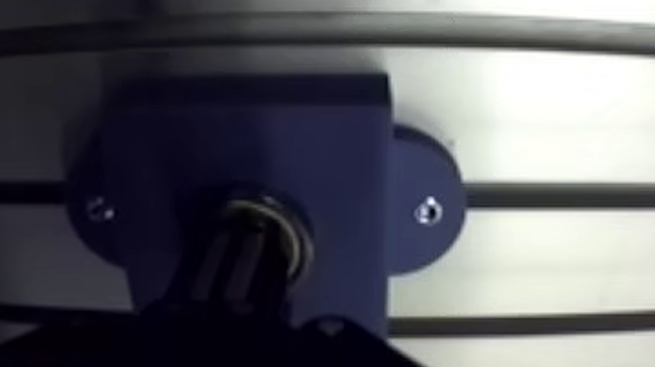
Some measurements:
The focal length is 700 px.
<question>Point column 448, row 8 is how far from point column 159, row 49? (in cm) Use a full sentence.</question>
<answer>Taking depth into account, point column 159, row 49 and point column 448, row 8 are 7.9 cm apart.</answer>
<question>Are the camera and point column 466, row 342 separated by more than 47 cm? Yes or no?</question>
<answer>No.</answer>
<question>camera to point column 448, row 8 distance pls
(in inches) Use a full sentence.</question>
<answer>From the lens, point column 448, row 8 is about 7.0 in away.</answer>
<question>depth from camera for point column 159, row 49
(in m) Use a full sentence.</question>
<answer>In camera coordinates, point column 159, row 49 has a depth of 0.188 m.</answer>
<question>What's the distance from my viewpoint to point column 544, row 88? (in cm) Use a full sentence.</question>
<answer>The estimated depth of point column 544, row 88 from the camera is 18.7 cm.</answer>
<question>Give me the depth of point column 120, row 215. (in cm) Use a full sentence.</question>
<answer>From the viewpoint of this photo, point column 120, row 215 is 18.3 cm away.</answer>
